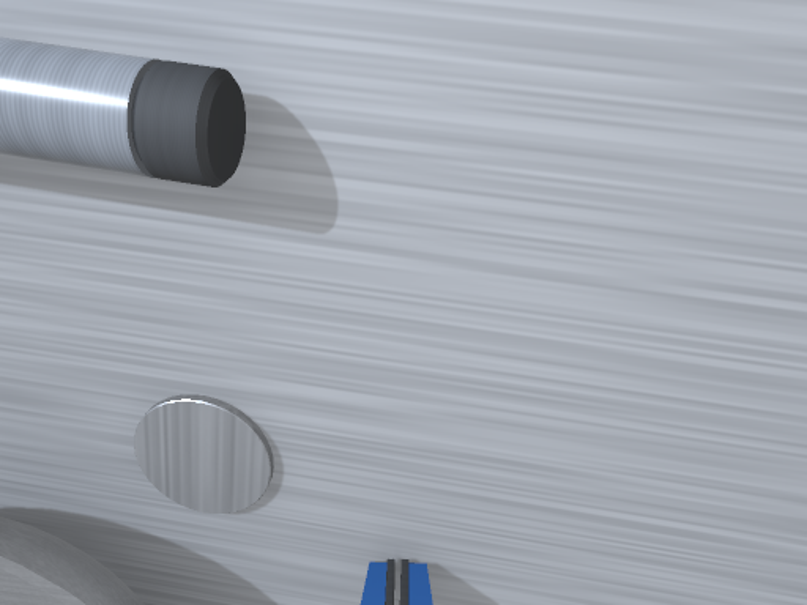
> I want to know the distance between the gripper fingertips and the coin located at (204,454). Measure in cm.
The gap is 4.3 centimeters.
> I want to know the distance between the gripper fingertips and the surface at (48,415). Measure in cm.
The gap is 7.1 centimeters.
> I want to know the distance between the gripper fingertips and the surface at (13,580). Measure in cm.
The gap is 8.0 centimeters.
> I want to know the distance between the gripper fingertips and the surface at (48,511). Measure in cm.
The gap is 7.1 centimeters.
